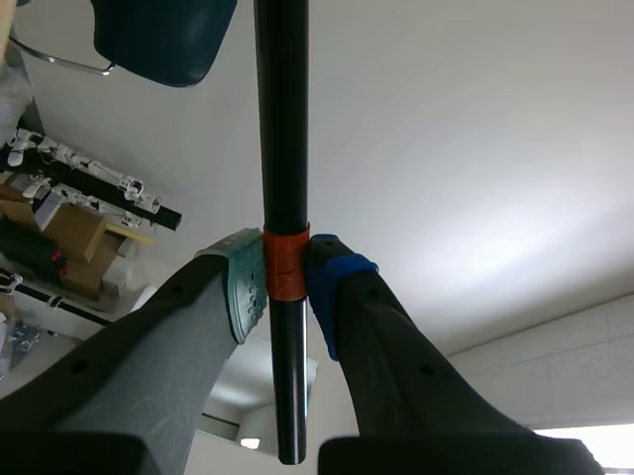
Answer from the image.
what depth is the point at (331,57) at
1.11 meters
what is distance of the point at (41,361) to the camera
2.07 meters
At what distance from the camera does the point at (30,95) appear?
1.48 meters
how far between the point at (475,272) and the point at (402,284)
0.37 meters
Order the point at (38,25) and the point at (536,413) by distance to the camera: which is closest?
The point at (38,25)
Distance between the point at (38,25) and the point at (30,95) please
0.34 meters
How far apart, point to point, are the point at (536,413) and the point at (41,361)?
2.52 meters
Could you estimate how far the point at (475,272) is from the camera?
1.74 meters
